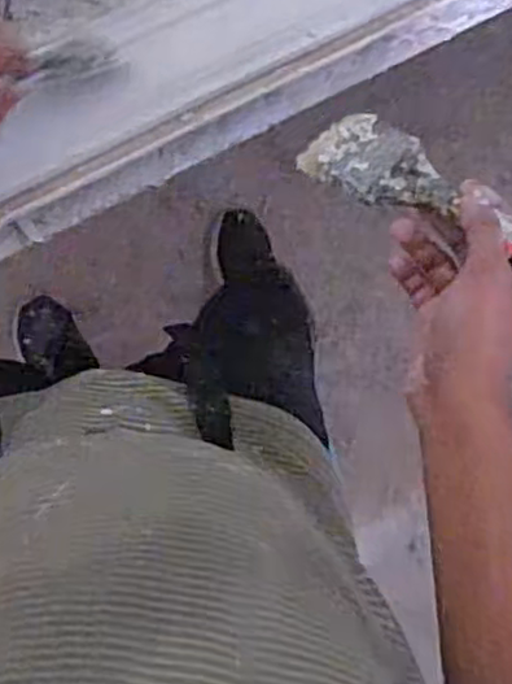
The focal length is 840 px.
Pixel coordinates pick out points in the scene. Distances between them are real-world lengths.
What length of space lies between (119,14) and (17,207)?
15.6 centimetres

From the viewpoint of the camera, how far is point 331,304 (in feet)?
4.907

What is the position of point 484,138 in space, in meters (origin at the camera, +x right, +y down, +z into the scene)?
(0.412, -0.375, 1.548)

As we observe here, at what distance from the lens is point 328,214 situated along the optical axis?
4.837ft

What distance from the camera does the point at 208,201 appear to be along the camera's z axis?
1419 millimetres

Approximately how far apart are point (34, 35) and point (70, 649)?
17.48 inches

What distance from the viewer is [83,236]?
134.8 centimetres

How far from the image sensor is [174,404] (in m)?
0.574

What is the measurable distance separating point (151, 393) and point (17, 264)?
2.742 feet

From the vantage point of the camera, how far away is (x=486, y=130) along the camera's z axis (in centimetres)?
154.8

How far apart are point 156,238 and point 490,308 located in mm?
938

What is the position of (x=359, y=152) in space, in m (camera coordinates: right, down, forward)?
(0.070, -0.130, 0.572)

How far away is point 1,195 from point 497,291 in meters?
0.324

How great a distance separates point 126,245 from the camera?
1362 millimetres

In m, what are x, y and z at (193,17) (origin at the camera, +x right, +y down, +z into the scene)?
(-0.044, -0.235, 0.583)

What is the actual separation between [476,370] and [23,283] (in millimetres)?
995

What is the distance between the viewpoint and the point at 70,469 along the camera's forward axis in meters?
0.428

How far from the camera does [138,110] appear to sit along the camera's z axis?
0.577m
